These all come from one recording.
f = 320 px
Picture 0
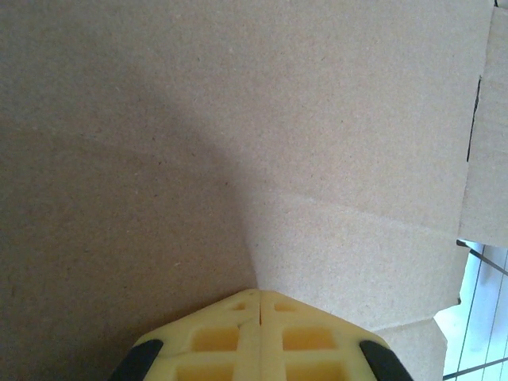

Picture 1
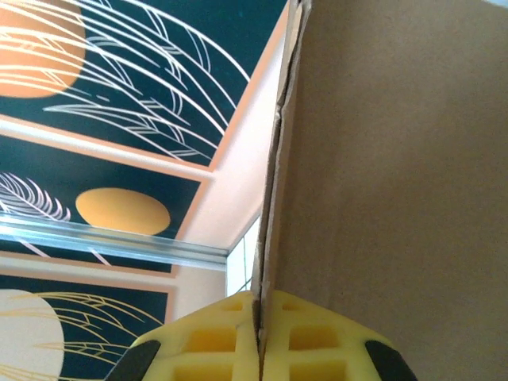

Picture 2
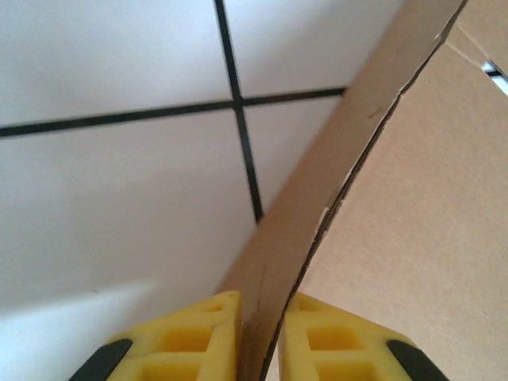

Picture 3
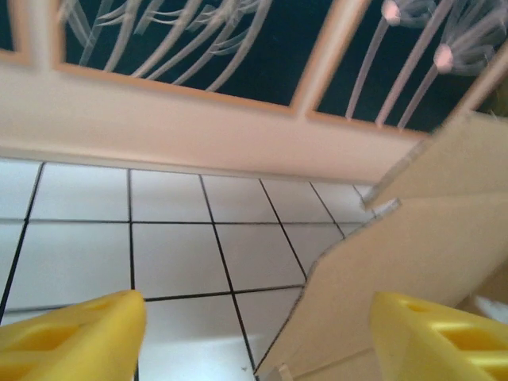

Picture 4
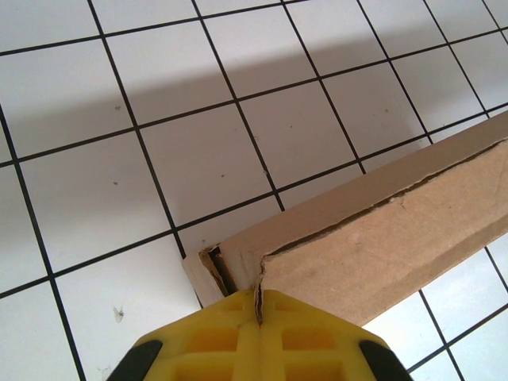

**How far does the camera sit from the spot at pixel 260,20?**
0.344 meters

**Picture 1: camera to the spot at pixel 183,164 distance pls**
0.521 meters

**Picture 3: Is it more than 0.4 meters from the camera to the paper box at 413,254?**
no

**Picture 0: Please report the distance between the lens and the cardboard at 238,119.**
0.085 meters

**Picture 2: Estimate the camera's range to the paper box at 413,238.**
0.136 meters

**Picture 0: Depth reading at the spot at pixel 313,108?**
0.104 meters

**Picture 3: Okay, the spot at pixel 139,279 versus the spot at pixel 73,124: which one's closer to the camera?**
the spot at pixel 139,279

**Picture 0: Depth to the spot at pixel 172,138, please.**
0.073 meters

